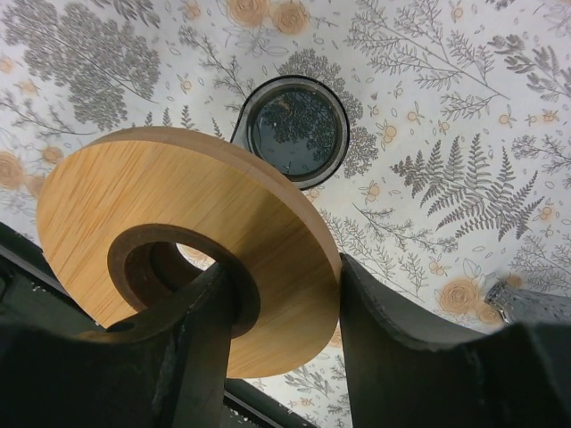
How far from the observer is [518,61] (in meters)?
0.321

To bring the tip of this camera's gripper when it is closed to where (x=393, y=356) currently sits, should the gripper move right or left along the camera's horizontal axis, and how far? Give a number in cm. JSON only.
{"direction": "right", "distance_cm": 2.2}

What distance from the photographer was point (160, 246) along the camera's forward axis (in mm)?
154

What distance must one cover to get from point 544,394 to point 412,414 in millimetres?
37

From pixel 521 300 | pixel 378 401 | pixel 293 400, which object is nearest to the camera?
pixel 378 401

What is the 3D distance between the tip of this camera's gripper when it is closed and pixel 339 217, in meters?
0.223

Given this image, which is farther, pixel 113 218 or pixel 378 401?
pixel 113 218

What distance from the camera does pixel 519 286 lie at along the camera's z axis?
0.375 meters

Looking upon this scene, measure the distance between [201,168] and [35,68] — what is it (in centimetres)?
35.3

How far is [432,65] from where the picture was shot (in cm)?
32.5

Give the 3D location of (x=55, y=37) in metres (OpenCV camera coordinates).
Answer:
(-0.224, -0.173, 0.331)

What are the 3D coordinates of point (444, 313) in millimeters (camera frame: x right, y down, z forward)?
(173, 106, 386)

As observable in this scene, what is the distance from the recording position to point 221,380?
112mm

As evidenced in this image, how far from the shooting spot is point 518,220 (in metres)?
0.358

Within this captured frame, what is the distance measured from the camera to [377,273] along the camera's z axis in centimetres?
37.8

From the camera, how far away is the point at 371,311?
0.280 feet

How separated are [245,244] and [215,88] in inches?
10.55

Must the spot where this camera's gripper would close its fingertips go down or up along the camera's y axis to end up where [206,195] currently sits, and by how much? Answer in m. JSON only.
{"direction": "up", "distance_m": 0.026}

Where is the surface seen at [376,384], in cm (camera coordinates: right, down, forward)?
(2.0, 3.8, 7.9)

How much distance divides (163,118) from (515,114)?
34.3 centimetres

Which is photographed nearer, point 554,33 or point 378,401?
point 378,401

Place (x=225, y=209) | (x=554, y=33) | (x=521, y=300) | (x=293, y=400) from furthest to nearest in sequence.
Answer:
(x=293, y=400) → (x=521, y=300) → (x=554, y=33) → (x=225, y=209)

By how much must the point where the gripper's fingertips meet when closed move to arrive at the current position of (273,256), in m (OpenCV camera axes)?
(-0.003, -0.007, -0.036)

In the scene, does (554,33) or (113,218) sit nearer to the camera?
(113,218)

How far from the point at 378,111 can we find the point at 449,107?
0.221 ft

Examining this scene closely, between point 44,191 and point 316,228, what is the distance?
0.312 feet

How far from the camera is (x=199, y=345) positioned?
0.279 feet
